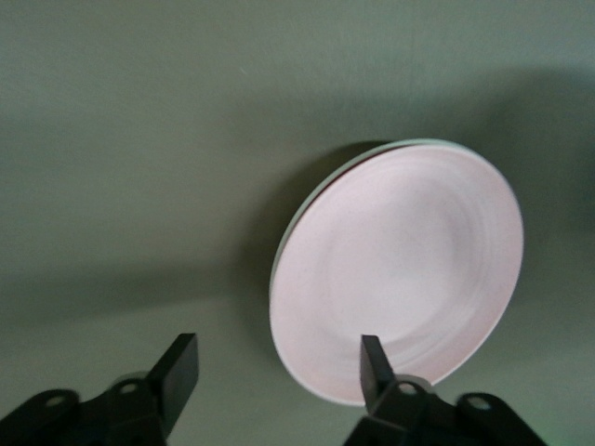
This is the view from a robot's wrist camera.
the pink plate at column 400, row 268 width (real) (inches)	7.5
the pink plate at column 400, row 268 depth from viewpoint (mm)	264
